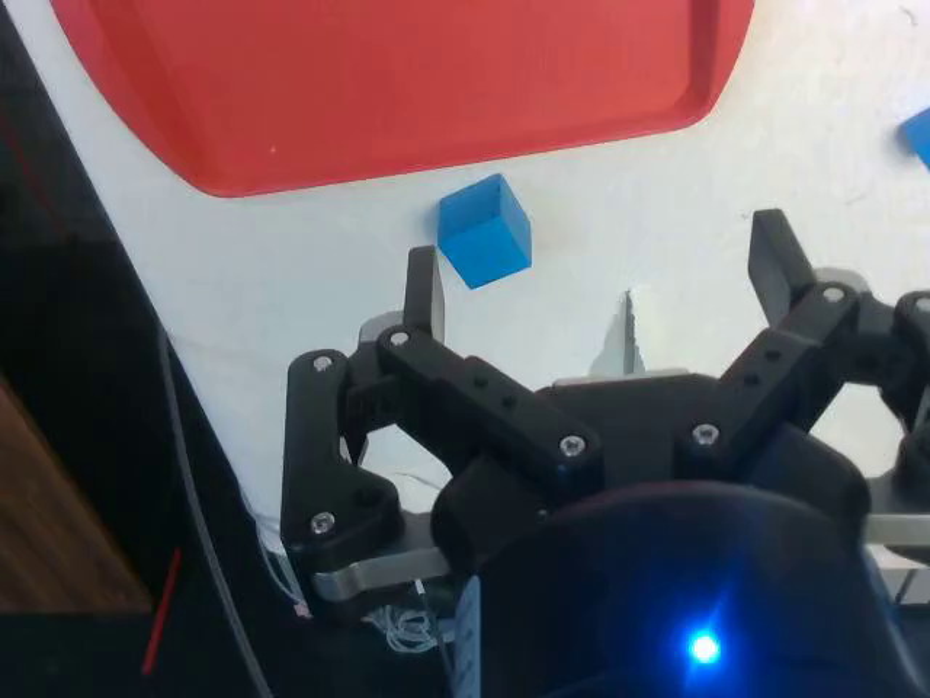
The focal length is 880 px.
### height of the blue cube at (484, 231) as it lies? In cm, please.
5.2

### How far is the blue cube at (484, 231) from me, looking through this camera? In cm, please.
58.5

